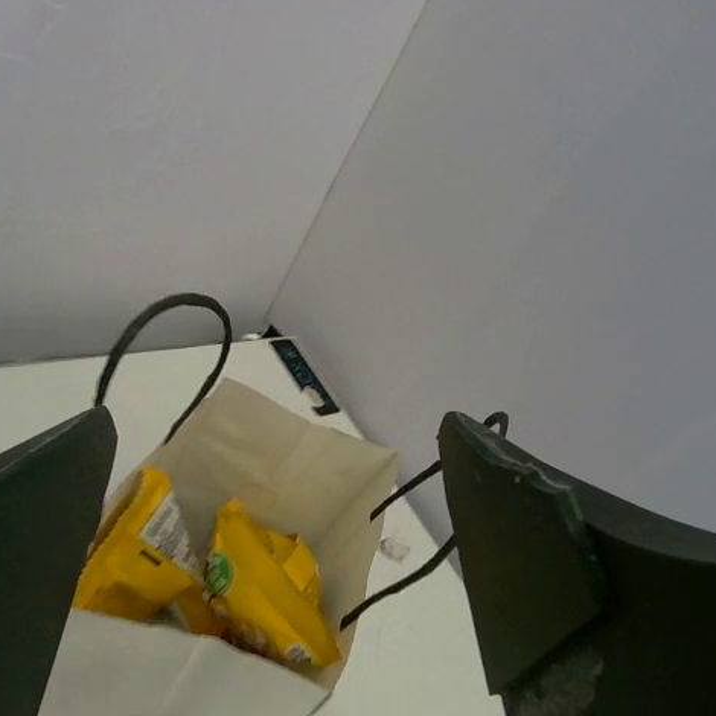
Question: How much left-right adjustment before the fingers are lined up with the yellow packet at pixel 261,572, in inches?
Answer: 0.3 inches to the left

